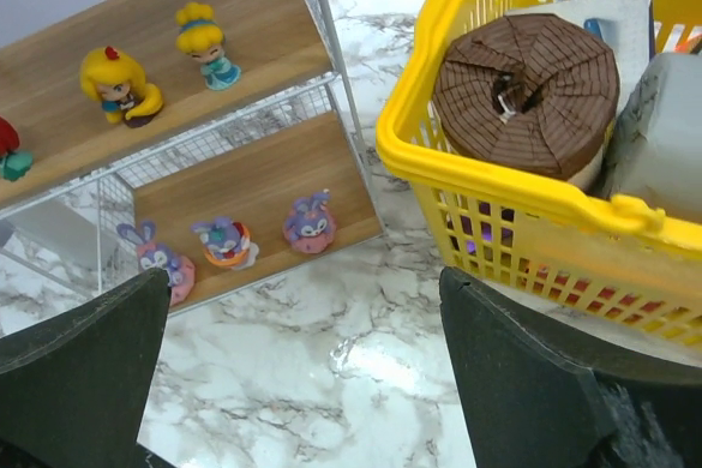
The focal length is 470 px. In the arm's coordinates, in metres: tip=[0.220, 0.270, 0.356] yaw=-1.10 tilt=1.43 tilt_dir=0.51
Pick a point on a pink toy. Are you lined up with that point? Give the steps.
Pink toy: pixel (154, 255)
Spot straight below the gripper: (412, 426)
Offset right in the picture ≈ -0.252 m
Offset up in the picture ≈ 0.175 m
Picture right, in the arm's axes = (cos(yaw), sin(yaw)) = (cos(-1.10), sin(-1.10)) = (0.454, -0.891)
Picture up, in the arm's axes = (-sin(yaw), cos(yaw)) = (0.891, 0.454)
Move = offset right * picture right + offset up * picture up = -0.252 * (0.454, -0.891) + 0.175 * (0.891, 0.454) = (0.042, 0.304) m
Goal = tip + move = (0.220, 0.270) + (0.042, 0.304) = (0.262, 0.574) m
Distance to move = sqrt(0.042^2 + 0.304^2) = 0.307 m
Lined up (within 0.02 m)? 0.307 >= 0.02, so no
